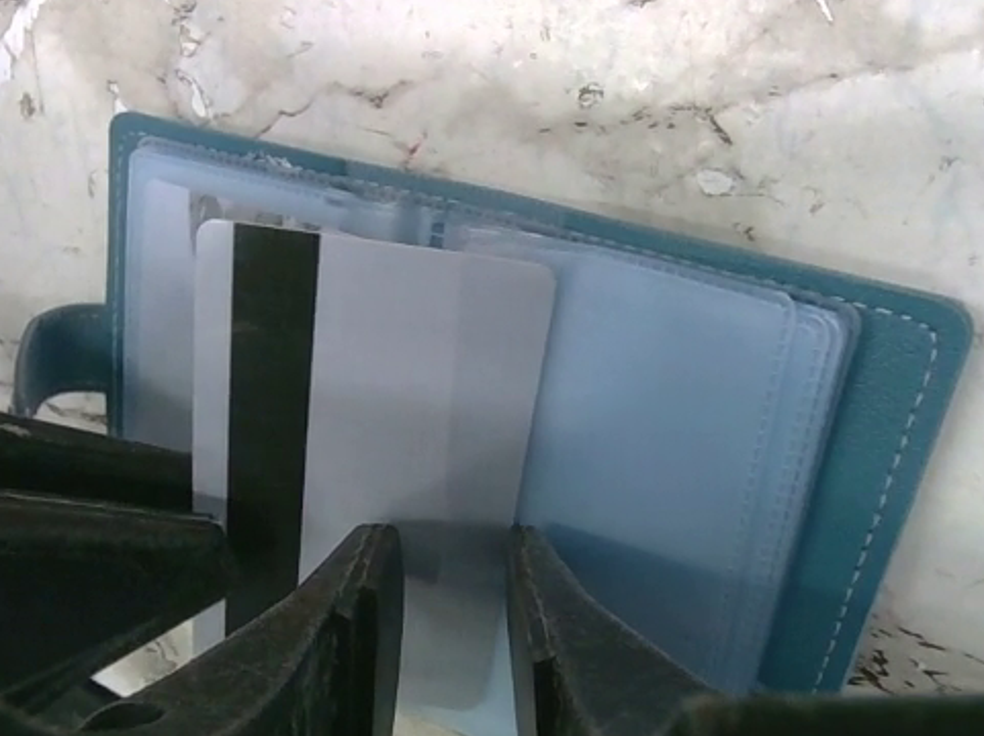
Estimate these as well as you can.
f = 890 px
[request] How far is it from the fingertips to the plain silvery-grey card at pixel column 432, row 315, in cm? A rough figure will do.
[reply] 4 centimeters away.
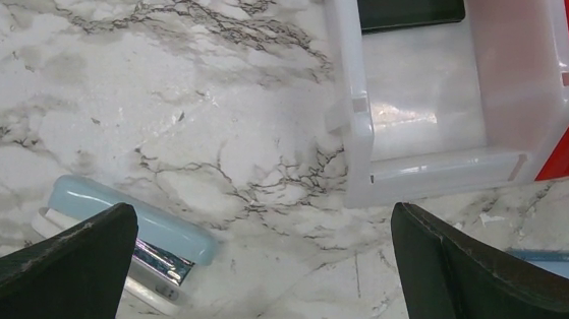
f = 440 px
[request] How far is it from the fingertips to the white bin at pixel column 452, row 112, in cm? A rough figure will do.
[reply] 20 centimeters away.
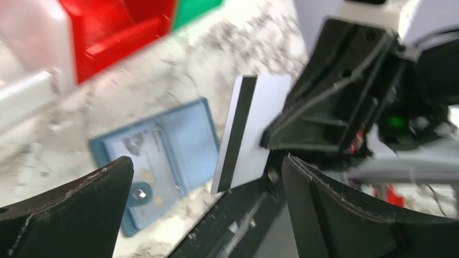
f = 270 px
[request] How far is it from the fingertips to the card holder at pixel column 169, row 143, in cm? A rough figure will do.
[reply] 16 centimeters away.
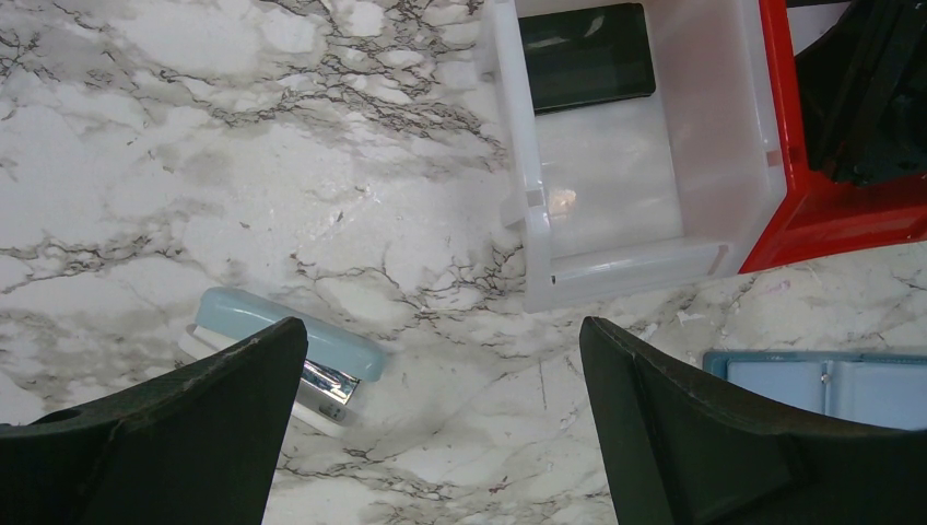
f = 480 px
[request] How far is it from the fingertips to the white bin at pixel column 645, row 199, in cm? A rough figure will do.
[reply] 19 centimeters away.
